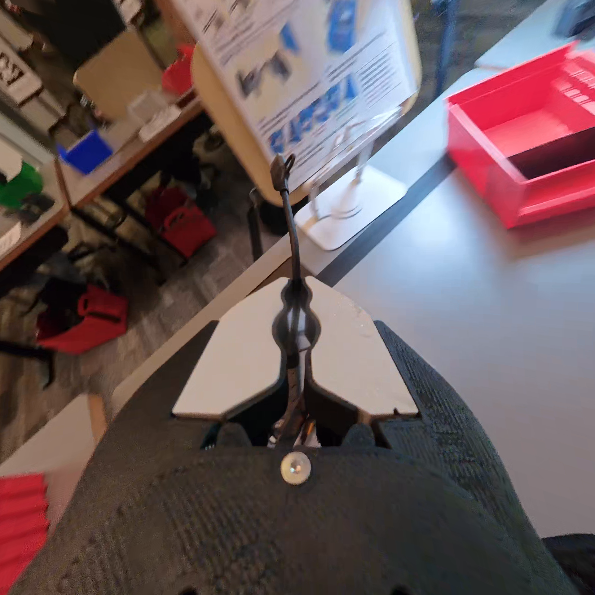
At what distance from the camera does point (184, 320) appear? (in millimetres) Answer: Approximately 1592 mm.
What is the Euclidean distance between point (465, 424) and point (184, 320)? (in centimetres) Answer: Approximately 171 cm.
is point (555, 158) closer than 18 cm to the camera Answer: No.
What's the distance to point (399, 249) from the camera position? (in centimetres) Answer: Approximately 50 cm.
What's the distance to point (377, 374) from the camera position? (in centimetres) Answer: Approximately 7 cm.
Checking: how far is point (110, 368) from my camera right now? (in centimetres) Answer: Approximately 163 cm.
